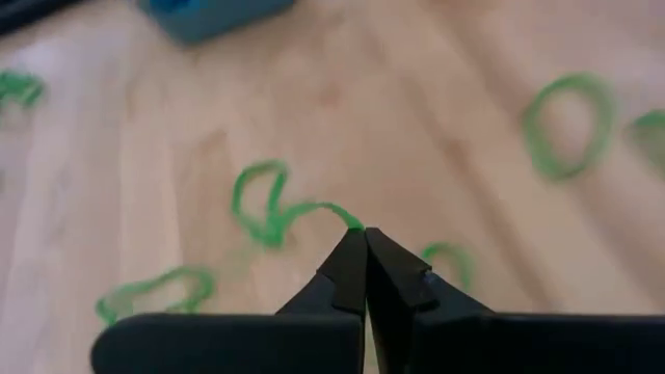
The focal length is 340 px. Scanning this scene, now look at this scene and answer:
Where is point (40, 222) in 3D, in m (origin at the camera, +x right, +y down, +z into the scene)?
(-0.239, 0.026, 0.270)

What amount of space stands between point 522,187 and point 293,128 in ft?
0.514

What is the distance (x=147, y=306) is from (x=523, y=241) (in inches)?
9.07

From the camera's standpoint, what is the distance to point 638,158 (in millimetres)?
185

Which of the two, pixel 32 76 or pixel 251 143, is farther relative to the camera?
pixel 32 76

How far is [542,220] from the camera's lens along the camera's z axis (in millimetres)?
183

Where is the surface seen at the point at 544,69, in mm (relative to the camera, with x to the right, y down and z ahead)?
(140, -81, 223)

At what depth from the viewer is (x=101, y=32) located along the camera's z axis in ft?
1.221

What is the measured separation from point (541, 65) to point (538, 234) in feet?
0.393

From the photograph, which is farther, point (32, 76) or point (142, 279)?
point (32, 76)

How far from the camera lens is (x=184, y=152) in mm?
266

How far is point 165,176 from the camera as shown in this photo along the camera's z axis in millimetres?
260

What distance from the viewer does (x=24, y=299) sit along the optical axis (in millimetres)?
240

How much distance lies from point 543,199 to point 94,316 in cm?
29.0

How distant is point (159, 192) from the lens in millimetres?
254

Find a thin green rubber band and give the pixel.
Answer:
(272, 208)

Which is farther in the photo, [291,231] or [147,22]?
[147,22]

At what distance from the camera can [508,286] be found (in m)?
0.173
